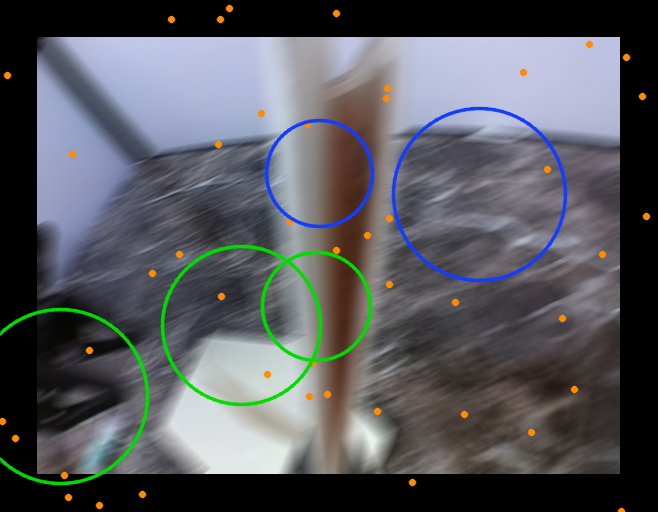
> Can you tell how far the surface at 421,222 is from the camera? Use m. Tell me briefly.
Looks like 0.346 metres.
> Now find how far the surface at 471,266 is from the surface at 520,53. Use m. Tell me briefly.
Somewhere around 0.246 metres.
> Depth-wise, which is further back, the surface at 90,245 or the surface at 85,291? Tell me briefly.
That's the surface at 90,245.
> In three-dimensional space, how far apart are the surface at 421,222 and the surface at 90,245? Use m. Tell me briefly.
0.673 metres
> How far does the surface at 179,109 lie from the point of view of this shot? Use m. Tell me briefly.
0.600 metres from the camera.
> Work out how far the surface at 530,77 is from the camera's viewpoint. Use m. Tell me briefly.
About 0.312 metres from the camera.
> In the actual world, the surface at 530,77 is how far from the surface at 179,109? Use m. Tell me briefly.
About 0.608 metres apart.
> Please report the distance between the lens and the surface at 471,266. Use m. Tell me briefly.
Somewhere near 0.297 metres.
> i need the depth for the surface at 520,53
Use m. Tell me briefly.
It's about 0.294 metres away.
